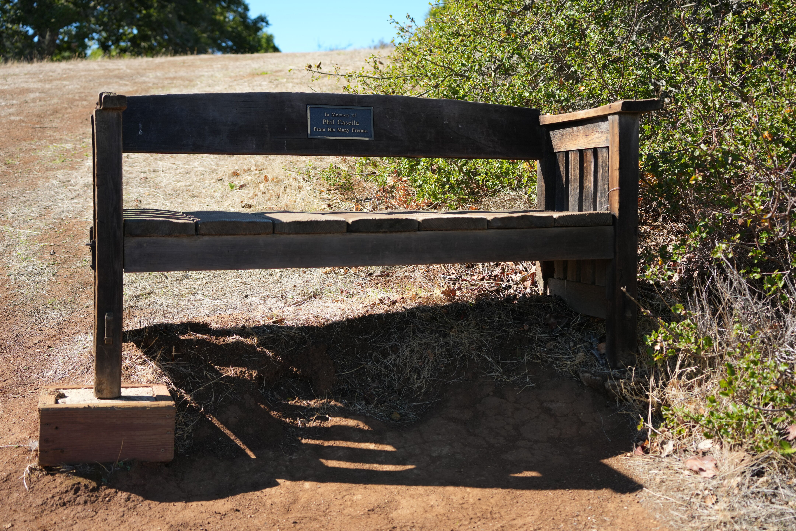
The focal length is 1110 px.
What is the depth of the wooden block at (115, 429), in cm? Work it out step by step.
Endpoints: (39, 426), (175, 423)
Actual size ≈ 33.9 cm
Apparent size = √((175 − 39)² + (426 − 423)²) = 136 px
Distance = focal length × actual size ÷ apparent size = 1110 × 33.9 ÷ 136 = 276.7 cm
